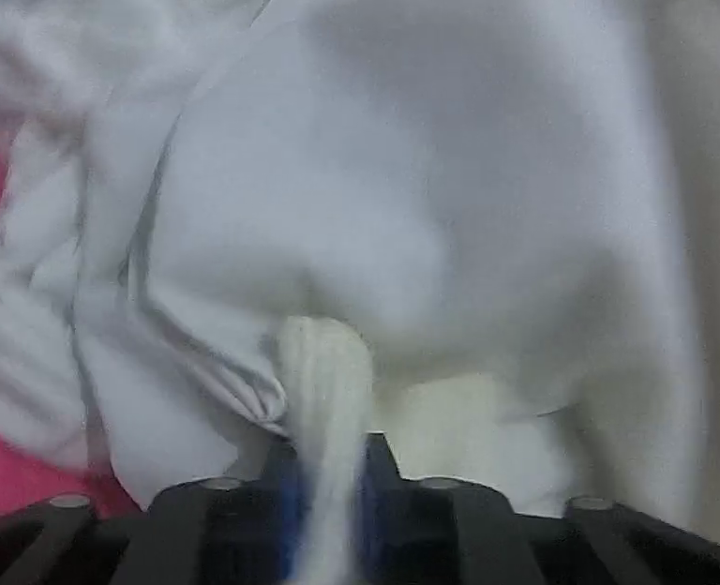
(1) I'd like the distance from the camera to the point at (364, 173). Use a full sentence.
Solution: In camera coordinates, the point at (364, 173) has a depth of 16.1 cm.
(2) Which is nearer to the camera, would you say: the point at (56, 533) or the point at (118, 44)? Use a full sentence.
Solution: Of the point at (56, 533) and the point at (118, 44), the one in front from the camera's view is the point at (56, 533).
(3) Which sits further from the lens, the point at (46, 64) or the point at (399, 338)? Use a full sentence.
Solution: Of the point at (399, 338) and the point at (46, 64), the one farther from the camera is the point at (46, 64).
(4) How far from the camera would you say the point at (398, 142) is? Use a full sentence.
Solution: The distance from the camera to the point at (398, 142) is 16.3 cm.
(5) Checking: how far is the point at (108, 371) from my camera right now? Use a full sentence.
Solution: The distance between the lens and the point at (108, 371) is 15.1 cm.
